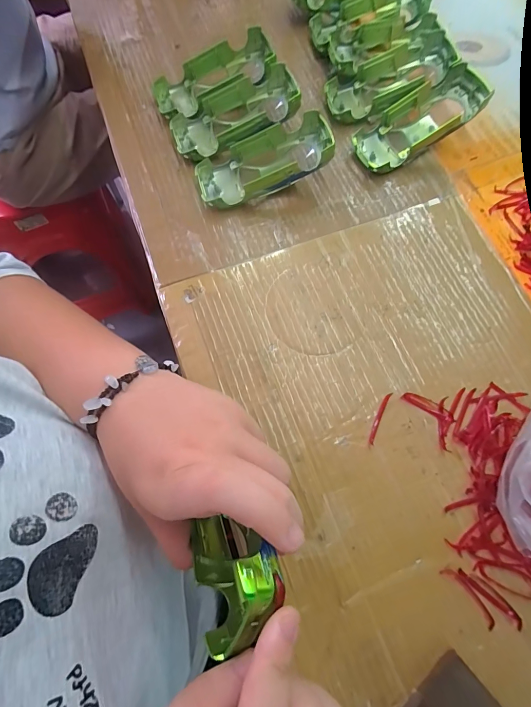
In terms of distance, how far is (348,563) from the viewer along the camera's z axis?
0.253m

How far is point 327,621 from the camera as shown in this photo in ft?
0.788

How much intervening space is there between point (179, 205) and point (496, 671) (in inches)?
17.71

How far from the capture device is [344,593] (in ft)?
0.807

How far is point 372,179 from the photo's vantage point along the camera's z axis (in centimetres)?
37.0

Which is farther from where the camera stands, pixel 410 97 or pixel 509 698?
pixel 410 97

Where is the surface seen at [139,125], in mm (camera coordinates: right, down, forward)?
(-137, -247, 380)

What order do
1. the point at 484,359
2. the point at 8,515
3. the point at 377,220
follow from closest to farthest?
the point at 8,515, the point at 484,359, the point at 377,220

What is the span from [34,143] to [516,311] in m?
0.766

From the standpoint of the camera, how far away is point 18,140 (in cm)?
59.3

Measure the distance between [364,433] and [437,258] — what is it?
0.187m

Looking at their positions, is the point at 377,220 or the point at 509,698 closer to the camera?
the point at 509,698

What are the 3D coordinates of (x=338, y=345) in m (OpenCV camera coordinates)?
(0.064, -0.007, 0.305)

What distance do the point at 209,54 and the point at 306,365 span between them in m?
0.351

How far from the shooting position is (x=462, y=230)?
1.132ft

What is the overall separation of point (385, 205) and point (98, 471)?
0.345 metres

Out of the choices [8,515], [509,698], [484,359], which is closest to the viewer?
[8,515]

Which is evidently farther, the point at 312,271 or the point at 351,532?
the point at 312,271

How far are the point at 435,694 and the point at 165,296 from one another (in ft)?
1.144

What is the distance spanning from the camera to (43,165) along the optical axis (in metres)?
0.635

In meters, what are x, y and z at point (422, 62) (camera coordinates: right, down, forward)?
(0.173, -0.320, 0.386)

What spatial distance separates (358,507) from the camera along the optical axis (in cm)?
26.4

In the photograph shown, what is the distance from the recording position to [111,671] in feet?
0.643
